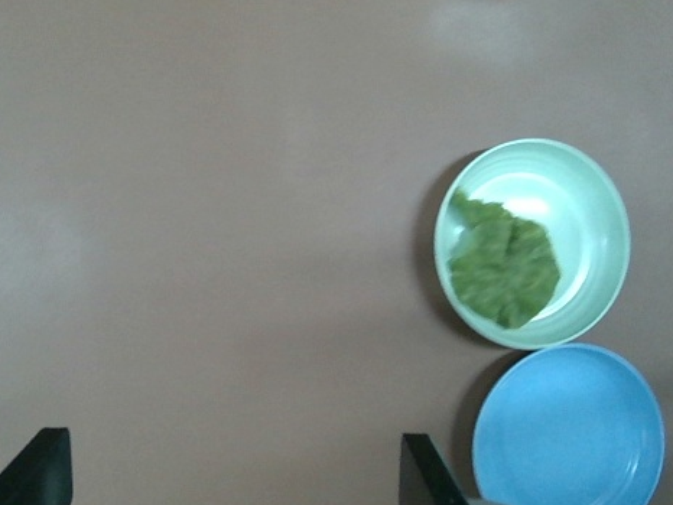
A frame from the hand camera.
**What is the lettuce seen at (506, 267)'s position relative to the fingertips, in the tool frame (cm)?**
Move 23.4 centimetres to the right, 1.2 centimetres up and 37.2 centimetres forward.

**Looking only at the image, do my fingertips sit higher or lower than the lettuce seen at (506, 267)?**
In the image, the fingertips appear lower than the lettuce seen at (506, 267).

